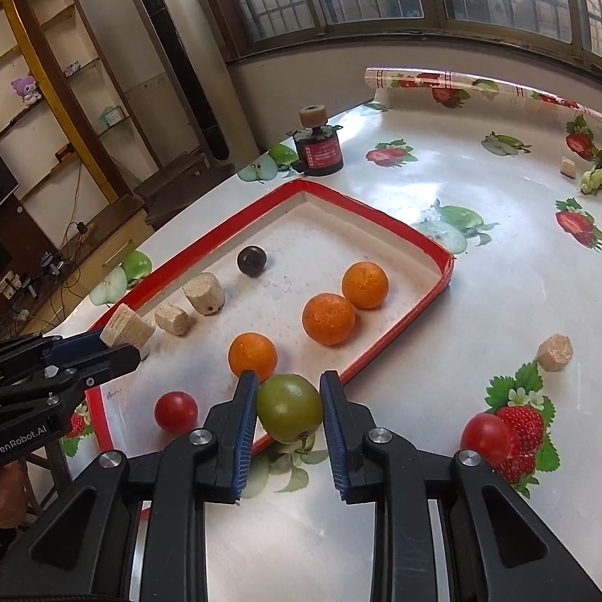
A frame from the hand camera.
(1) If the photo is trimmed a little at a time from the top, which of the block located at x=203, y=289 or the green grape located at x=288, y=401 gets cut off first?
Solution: the block
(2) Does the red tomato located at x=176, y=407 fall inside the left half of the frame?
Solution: yes
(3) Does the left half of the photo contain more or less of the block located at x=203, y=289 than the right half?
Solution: more
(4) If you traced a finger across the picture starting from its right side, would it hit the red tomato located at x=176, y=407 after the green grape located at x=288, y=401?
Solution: yes
